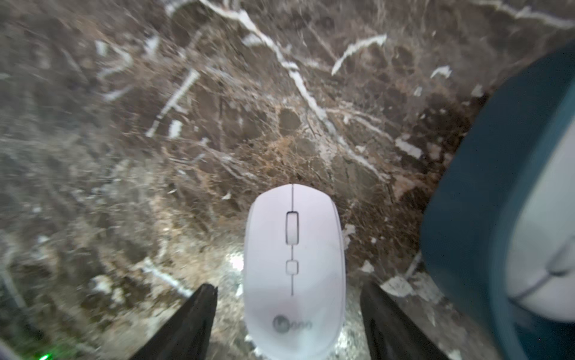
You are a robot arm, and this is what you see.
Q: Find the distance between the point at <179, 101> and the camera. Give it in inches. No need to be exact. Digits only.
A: 6
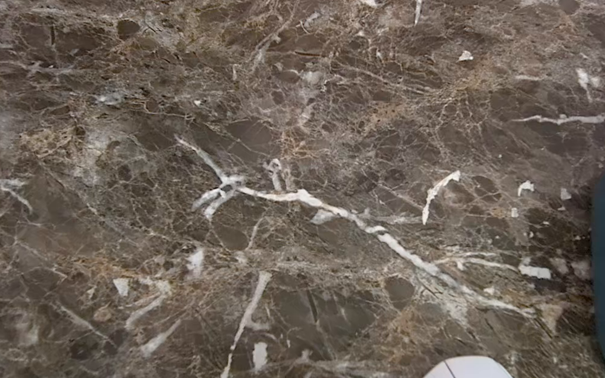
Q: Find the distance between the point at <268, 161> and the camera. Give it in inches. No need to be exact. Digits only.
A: 10
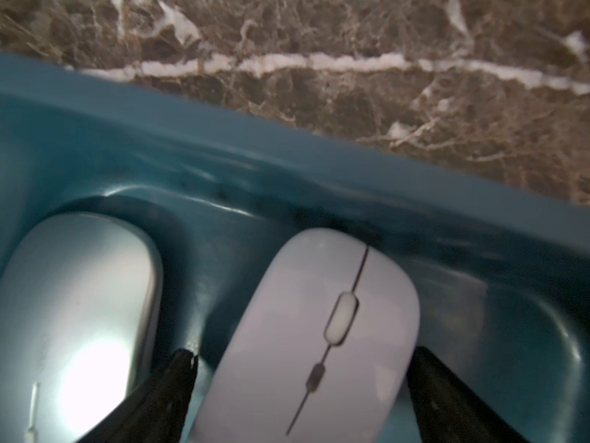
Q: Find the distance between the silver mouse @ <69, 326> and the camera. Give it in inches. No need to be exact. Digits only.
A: 3
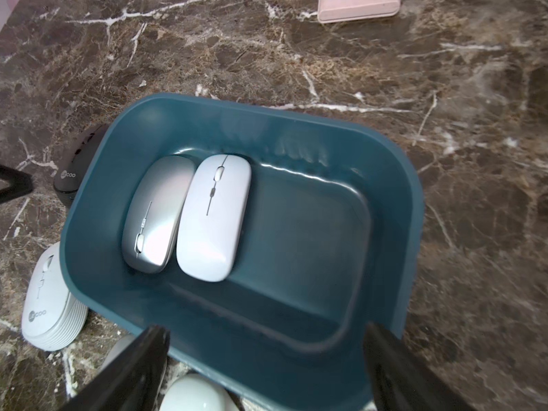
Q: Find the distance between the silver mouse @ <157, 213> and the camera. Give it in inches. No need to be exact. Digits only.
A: 8
